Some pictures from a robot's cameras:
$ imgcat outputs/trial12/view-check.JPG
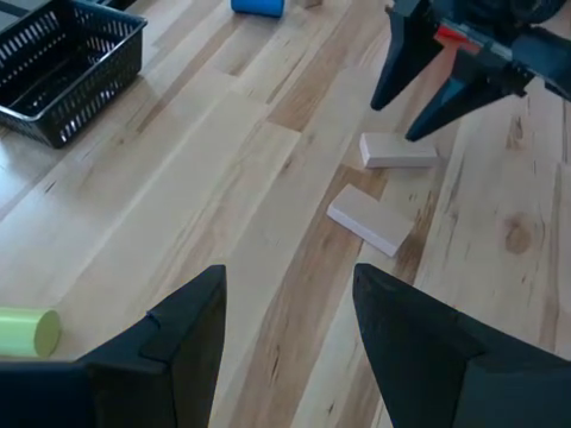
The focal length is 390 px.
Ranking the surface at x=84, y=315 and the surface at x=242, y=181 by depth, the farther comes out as the surface at x=242, y=181.
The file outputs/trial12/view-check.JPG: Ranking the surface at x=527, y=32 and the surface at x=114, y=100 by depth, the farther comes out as the surface at x=114, y=100.
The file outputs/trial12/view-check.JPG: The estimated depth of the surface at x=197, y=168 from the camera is 33.7 cm.
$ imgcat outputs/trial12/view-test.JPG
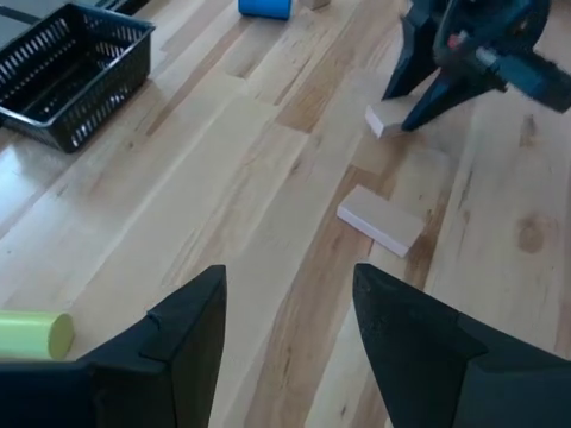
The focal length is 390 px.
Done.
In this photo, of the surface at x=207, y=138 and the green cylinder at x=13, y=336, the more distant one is the surface at x=207, y=138.
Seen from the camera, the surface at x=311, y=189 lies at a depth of 33.3 cm.
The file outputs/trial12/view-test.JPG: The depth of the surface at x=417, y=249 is 30.5 cm.
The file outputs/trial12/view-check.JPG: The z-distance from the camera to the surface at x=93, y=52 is 40.7 cm.
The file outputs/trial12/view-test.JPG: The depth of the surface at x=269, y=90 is 40.1 cm.
